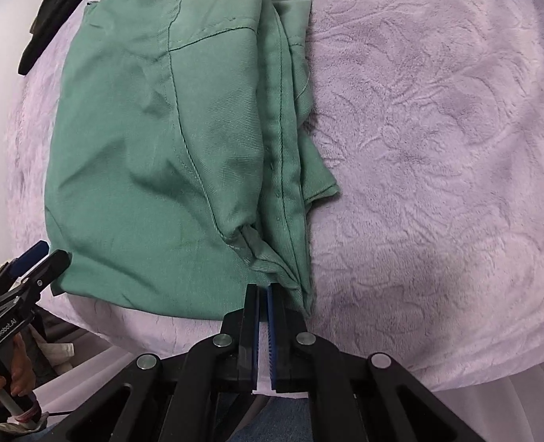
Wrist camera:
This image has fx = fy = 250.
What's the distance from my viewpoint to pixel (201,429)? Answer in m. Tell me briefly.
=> The distance between the lens and pixel (201,429) is 0.039 meters.
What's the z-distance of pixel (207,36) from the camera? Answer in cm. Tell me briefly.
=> Pixel (207,36) sits 10.0 centimeters from the camera.
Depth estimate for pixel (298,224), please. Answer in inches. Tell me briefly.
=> The estimated depth of pixel (298,224) from the camera is 4.7 inches.
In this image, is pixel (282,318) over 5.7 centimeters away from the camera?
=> Yes
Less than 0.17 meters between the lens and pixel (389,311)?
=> Yes
